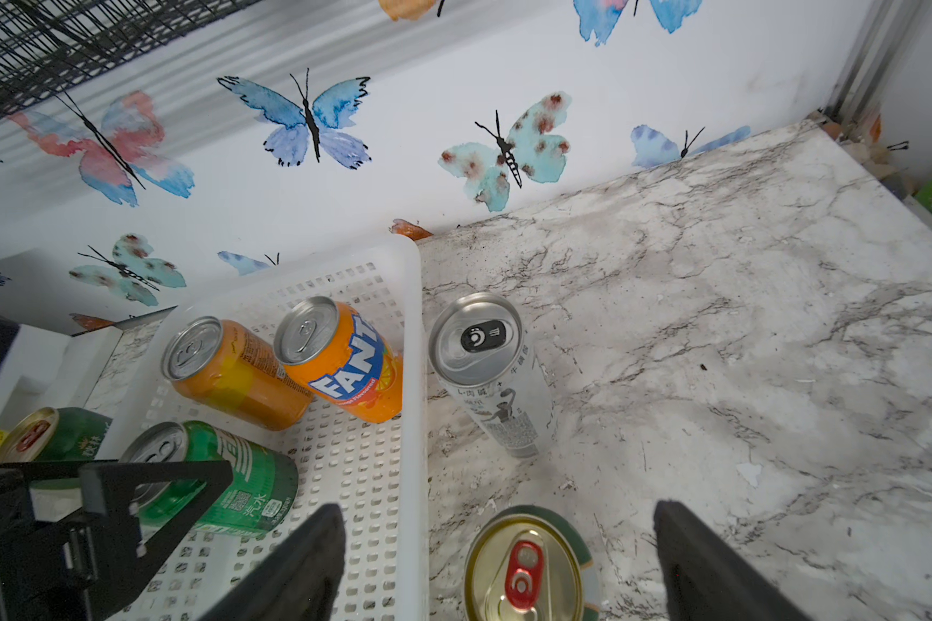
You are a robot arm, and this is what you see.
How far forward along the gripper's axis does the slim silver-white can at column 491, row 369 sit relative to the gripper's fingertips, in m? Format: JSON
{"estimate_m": 0.091}
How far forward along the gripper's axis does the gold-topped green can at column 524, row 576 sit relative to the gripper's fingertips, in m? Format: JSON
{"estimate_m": 0.034}
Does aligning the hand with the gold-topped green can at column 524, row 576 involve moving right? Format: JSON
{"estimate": true}
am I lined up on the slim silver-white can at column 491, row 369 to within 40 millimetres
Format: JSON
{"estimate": true}
